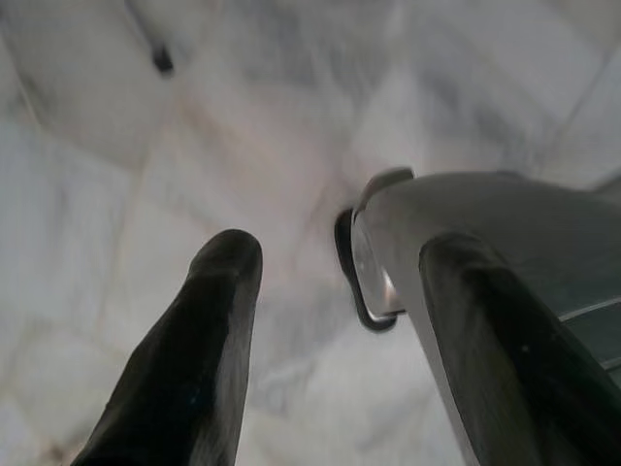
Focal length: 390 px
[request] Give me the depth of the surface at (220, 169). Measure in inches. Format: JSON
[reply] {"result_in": 22.9}
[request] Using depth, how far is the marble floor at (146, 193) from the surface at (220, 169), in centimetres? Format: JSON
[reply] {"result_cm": 12.0}
